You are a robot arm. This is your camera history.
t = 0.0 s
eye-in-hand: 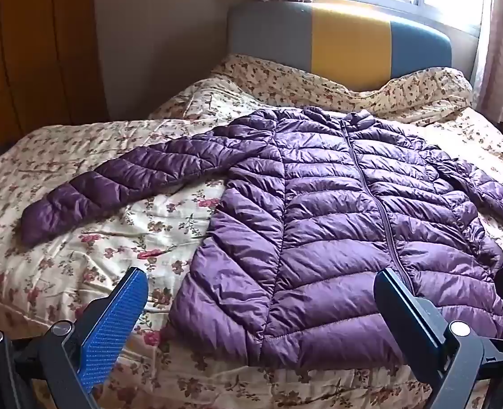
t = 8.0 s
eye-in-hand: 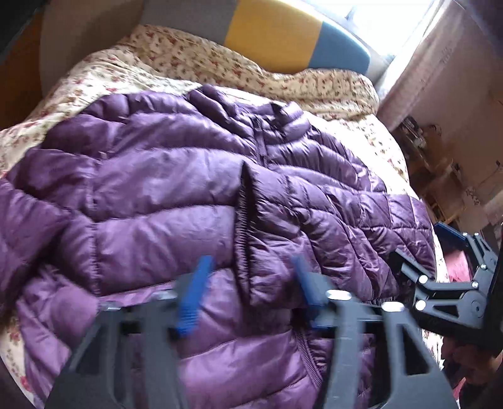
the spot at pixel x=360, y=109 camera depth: 0.775m
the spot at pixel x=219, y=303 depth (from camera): 0.114m
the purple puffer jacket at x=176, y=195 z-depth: 0.144m
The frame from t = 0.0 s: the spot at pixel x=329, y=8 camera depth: 0.987m
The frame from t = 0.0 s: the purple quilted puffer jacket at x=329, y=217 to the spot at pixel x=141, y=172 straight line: 0.305m
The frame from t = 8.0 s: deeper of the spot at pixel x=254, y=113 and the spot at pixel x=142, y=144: the spot at pixel x=254, y=113
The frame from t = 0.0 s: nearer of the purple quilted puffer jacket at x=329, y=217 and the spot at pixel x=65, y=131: the purple quilted puffer jacket at x=329, y=217
